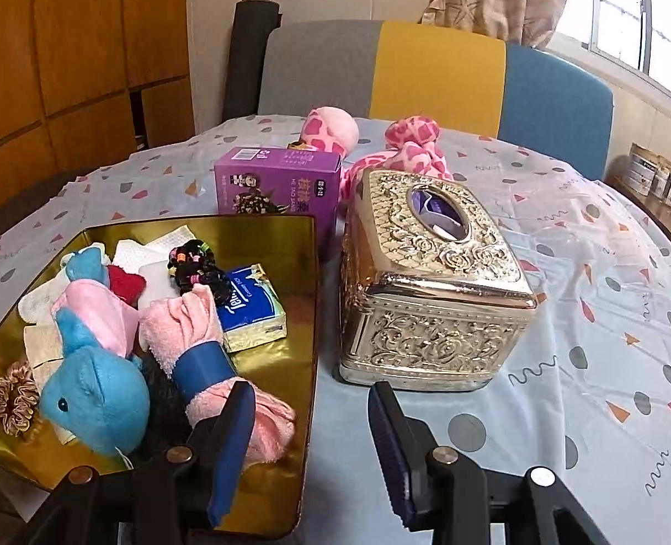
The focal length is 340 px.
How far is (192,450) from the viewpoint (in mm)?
71

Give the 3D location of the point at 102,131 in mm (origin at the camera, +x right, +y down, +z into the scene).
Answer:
(-801, -521, 914)

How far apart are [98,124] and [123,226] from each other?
0.944m

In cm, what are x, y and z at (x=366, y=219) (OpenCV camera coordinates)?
(2.1, -3.6, 22.4)

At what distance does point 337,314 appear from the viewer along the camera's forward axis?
29.1cm

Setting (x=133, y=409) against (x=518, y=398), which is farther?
(x=518, y=398)

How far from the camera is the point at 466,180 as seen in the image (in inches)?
24.26

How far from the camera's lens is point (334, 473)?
0.181 metres

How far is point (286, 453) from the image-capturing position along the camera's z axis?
18.6cm

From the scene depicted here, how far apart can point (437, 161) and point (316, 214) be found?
6.67 inches

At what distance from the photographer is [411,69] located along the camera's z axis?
0.842 meters

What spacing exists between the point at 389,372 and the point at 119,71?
1328mm

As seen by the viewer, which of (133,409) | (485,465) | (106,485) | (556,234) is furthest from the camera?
(556,234)

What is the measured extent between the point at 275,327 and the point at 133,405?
123 millimetres

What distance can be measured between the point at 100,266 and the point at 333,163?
22.3cm

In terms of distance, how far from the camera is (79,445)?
0.540 feet

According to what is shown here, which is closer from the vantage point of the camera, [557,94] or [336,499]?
[336,499]

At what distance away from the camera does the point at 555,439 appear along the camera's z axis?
196 millimetres

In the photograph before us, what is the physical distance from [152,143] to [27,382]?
1.258 m

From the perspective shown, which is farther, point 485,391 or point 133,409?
point 485,391

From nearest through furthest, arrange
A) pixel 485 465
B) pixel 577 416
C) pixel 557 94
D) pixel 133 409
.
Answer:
pixel 133 409 < pixel 485 465 < pixel 577 416 < pixel 557 94

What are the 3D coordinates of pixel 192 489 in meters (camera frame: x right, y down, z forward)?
(-0.033, 0.050, 0.062)

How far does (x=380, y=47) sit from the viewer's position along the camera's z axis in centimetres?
84.6
